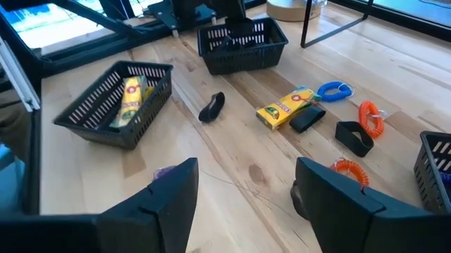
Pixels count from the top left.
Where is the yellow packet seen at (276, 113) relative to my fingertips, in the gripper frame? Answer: The TCP reaches the yellow packet seen at (276, 113) after a tool-frame translation of 0.055 m right, 0.043 m down and 0.218 m forward.
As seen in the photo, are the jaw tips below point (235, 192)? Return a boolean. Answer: False.
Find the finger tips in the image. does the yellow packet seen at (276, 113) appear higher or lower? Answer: In the image, the yellow packet seen at (276, 113) appears higher than the finger tips.
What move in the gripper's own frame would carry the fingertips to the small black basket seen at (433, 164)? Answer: Move 0.182 m right, 0.054 m down and 0.093 m forward.
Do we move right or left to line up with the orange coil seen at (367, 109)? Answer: Hmm, right.
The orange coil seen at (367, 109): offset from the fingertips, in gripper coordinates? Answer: The fingertips will meet the orange coil seen at (367, 109) after a gripper-frame move of 0.189 m right, 0.038 m down and 0.224 m forward.
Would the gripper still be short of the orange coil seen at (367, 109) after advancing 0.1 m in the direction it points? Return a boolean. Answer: true
